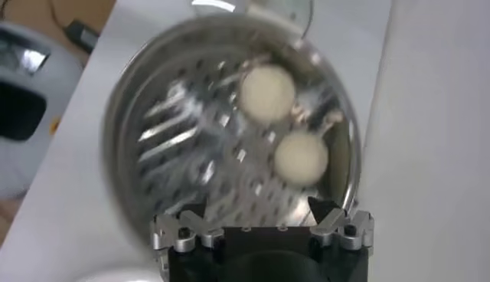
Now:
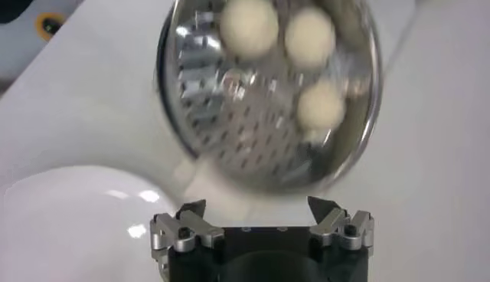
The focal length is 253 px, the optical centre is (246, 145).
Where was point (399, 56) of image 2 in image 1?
[391, 55]
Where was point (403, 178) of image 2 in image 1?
[427, 196]
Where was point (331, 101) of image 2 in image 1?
[307, 151]
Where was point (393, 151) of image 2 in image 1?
[409, 164]
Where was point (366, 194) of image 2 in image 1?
[392, 219]
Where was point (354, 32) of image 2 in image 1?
[310, 74]
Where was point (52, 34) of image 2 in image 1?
hidden
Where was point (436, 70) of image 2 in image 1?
[433, 62]
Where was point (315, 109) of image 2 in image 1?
[292, 165]
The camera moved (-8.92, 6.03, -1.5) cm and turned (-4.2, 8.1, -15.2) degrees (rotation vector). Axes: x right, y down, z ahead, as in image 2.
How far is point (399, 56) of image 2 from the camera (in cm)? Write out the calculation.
Match in image 1: (391, 55)
Lens distortion: small
Corrected for the turn = (391, 55) rotated by (4.2, -8.1, 15.2) degrees = (369, 76)
Disparity in x = 369 - 399 = -30 px
Pixels from centre = 369 - 246 = 123 px
Depth = (focal length · move right - pixels from centre · move ahead) / disparity = (253 · (-8.92) - 123 · (-1.5)) / (-30) = (-2256.76 - (-184.5)) / (-30) = -2072.26 / (-30) = 69.1 cm
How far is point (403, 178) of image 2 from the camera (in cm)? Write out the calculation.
Match in image 1: (427, 196)
Lens distortion: small
Corrected for the turn = (427, 196) rotated by (4.2, -8.1, 15.2) degrees = (361, 211)
Disparity in x = 361 - 403 = -42 px
Pixels from centre = 361 - 246 = 115 px
Depth = (focal length · move right - pixels from centre · move ahead) / disparity = (253 · (-8.92) - 115 · (-1.5)) / (-42) = (-2256.76 - (-172.5)) / (-42) = -2084.26 / (-42) = 49.6 cm
